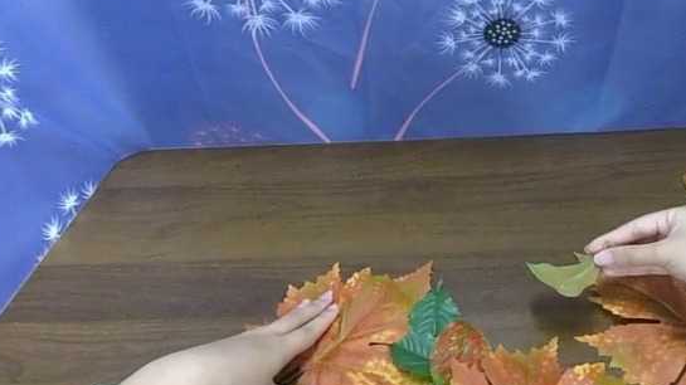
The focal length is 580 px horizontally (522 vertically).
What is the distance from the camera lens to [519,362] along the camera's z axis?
0.479 meters

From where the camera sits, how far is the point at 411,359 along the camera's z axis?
0.505 meters

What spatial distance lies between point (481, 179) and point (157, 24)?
412 mm

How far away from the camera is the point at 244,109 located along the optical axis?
75.1 centimetres

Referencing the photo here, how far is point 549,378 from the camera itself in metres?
0.466

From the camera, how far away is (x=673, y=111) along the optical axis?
2.225ft

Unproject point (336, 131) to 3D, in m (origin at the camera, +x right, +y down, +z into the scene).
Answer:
(-0.006, -0.088, 0.758)

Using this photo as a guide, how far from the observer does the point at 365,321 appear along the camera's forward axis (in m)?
0.539

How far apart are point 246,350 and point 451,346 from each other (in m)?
0.158

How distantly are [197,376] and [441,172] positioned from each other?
1.273 ft

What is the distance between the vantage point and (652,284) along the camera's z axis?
1.692 ft

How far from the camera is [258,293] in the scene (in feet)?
1.956

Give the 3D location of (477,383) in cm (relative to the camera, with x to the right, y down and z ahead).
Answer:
(10.6, 16.4, 46.5)

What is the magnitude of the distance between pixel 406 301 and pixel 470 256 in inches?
3.65

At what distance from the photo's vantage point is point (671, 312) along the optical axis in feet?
1.594

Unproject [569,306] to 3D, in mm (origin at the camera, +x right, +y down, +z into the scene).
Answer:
(208, 115, 526)

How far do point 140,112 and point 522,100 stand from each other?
18.95 inches

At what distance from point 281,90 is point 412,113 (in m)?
0.162
